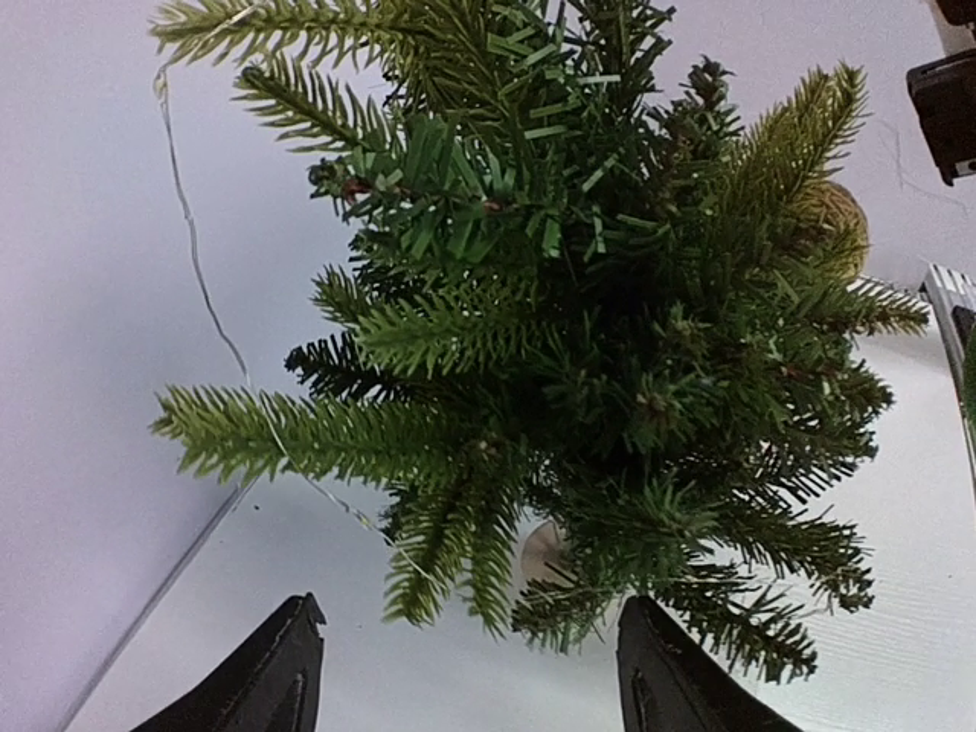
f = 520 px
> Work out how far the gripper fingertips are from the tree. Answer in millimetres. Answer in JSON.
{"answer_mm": 99}
